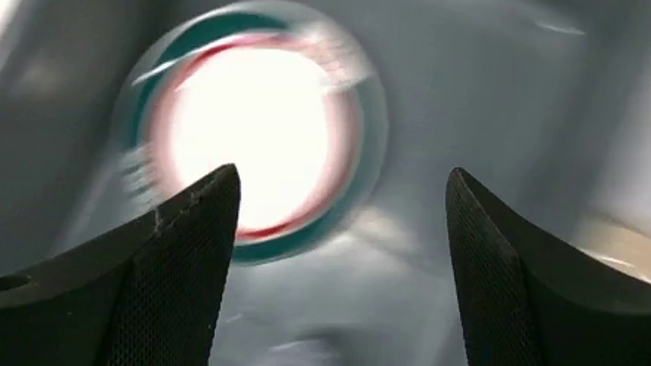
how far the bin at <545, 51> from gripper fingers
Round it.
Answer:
0.34 m
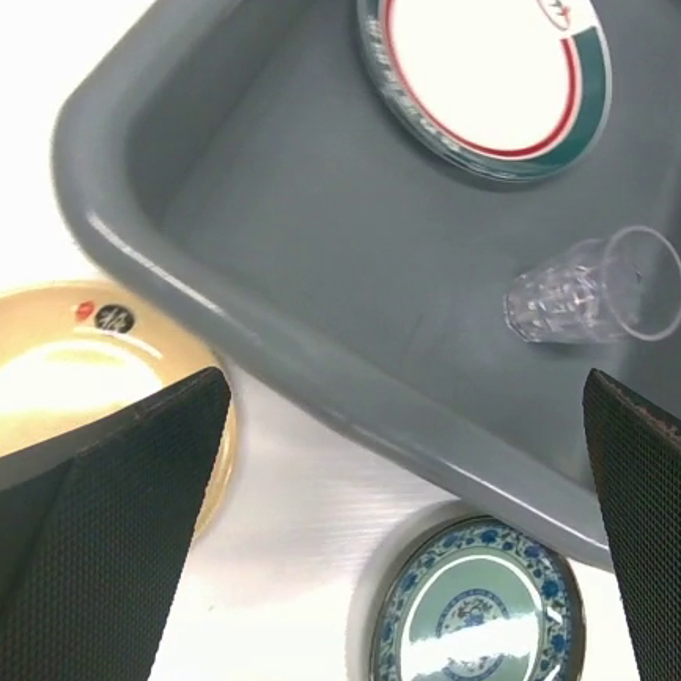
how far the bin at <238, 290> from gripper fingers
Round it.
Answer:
0.08 m
